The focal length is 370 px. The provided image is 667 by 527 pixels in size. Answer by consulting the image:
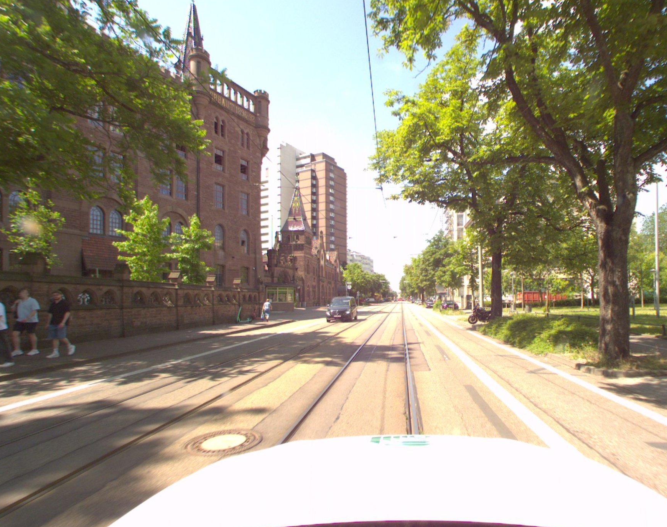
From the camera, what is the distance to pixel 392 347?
11785 millimetres

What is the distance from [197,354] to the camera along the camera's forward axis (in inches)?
465

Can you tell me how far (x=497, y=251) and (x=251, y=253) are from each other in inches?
1118

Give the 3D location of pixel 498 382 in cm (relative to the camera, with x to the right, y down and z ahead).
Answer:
(304, 218, 635)

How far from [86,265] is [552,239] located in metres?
29.1

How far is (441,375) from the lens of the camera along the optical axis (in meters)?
7.04

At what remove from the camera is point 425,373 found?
23.9 feet

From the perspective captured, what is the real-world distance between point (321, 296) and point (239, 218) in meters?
31.4

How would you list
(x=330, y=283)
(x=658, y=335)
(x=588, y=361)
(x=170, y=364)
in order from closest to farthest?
(x=588, y=361)
(x=170, y=364)
(x=658, y=335)
(x=330, y=283)

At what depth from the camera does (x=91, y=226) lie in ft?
96.8

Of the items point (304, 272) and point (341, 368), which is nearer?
point (341, 368)

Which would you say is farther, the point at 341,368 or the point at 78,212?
the point at 78,212

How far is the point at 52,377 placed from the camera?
9.09 meters

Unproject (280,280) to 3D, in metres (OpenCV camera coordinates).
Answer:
(-6.67, 2.37, 51.42)

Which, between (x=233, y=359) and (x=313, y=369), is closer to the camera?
(x=313, y=369)

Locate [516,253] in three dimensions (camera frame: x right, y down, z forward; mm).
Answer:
(8557, -495, 16330)

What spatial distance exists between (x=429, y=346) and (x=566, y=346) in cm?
410

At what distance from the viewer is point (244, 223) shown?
40229 millimetres

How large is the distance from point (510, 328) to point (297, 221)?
1958 inches

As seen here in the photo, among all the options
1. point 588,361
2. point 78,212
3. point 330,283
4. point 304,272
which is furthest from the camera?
point 330,283

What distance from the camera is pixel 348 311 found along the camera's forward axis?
2648 centimetres

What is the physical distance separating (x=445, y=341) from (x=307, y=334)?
6707 millimetres

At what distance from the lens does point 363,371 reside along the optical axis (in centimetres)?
788
